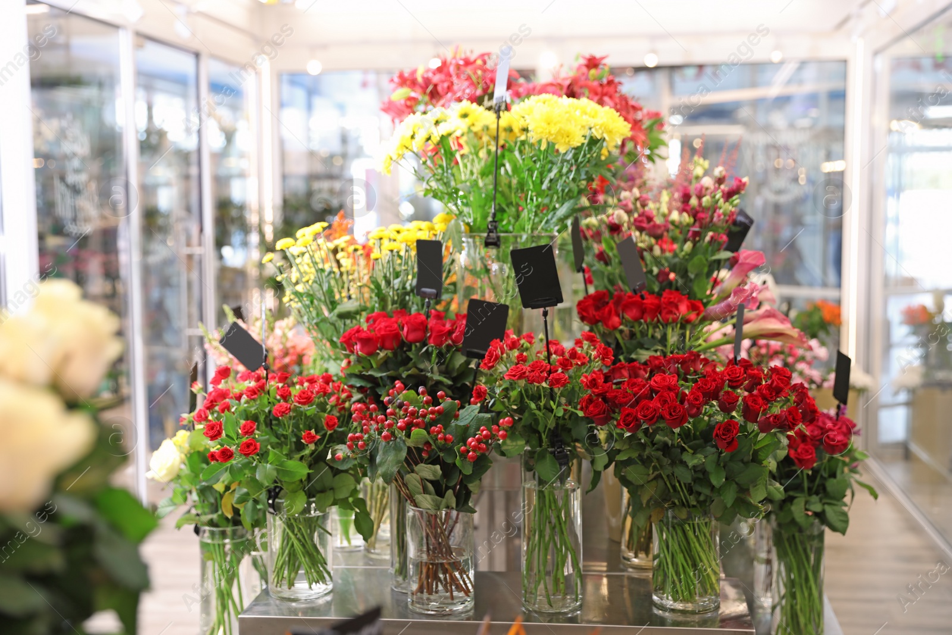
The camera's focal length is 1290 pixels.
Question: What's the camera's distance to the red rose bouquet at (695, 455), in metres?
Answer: 2.189 m

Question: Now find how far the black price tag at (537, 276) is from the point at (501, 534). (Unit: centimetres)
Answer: 59.6 cm

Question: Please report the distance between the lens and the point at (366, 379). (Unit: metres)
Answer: 2.355 m

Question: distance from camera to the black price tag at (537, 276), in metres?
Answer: 2.314 m

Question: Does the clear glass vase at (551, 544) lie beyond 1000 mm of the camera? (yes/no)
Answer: Yes

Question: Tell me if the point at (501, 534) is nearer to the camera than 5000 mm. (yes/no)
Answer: Yes

